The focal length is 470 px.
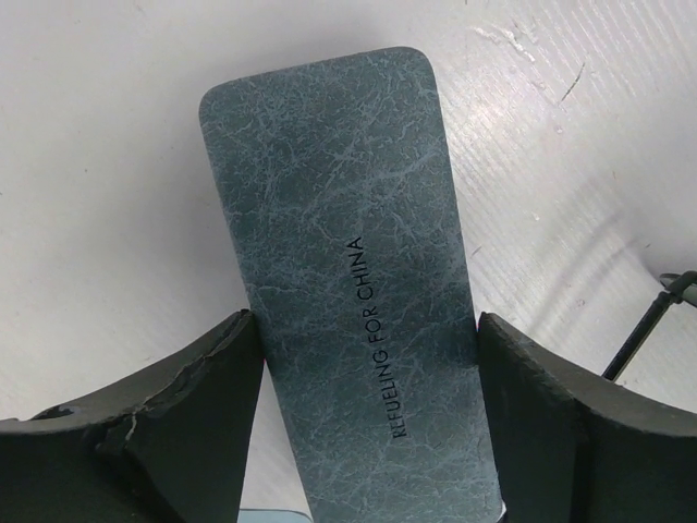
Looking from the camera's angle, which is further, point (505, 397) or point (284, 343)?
point (284, 343)

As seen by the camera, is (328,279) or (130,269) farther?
(130,269)

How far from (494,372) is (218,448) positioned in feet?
0.231

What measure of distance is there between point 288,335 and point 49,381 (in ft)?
0.365

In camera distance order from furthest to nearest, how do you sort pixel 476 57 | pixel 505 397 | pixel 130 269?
pixel 130 269
pixel 476 57
pixel 505 397

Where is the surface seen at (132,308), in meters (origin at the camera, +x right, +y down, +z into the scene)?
(-0.079, 0.017, 0.177)

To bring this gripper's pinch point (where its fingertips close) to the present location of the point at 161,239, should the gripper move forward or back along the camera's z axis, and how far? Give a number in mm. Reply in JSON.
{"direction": "forward", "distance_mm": 21}

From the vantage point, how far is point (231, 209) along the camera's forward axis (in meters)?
0.128

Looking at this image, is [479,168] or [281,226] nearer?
[281,226]

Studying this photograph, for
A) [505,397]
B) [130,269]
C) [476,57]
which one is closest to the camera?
[505,397]

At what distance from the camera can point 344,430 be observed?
0.479ft

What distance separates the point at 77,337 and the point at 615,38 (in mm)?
217

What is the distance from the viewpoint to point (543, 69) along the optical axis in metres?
0.154

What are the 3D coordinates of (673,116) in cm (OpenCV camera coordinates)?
(11.3, -5.1, 15.6)

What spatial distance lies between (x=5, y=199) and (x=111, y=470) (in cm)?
14.4

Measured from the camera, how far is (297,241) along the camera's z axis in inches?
5.11

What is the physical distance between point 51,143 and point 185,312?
72 mm

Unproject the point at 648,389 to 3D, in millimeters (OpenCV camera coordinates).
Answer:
(122, 52, 183)

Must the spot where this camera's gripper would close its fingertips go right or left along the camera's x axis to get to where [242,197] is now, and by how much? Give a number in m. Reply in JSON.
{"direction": "left", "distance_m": 0.036}

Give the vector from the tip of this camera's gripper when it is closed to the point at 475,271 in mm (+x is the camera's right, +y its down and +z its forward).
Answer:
(39, -16, 23)

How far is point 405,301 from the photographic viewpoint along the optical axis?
13.5 centimetres

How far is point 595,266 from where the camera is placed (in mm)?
170

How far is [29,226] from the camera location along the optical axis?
0.170 meters

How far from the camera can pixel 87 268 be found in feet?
0.570

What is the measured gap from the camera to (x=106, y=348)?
181 mm

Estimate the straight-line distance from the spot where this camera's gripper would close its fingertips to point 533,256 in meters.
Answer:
0.067

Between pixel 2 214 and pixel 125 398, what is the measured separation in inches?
4.95
